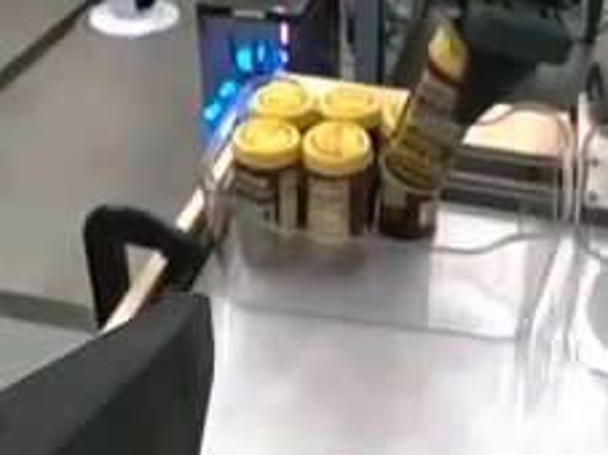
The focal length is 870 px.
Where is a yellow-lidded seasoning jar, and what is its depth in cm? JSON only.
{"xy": [424, 140], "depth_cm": 57.6}
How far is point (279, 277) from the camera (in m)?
0.653
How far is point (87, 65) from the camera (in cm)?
274.5
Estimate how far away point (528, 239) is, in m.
0.706
